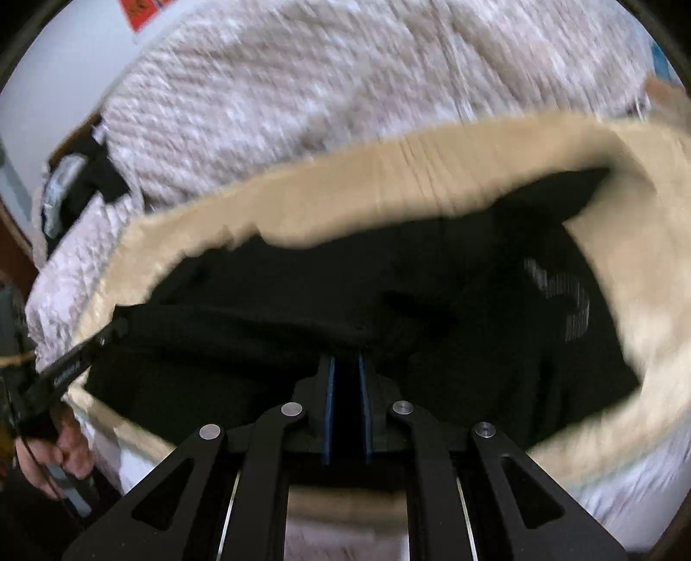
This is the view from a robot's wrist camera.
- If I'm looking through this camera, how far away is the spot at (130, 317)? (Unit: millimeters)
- 159 millimeters
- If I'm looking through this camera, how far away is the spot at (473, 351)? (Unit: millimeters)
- 135 millimeters
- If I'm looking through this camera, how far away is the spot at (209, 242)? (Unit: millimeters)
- 369 millimeters
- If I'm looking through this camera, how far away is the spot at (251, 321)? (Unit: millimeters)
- 139 millimeters
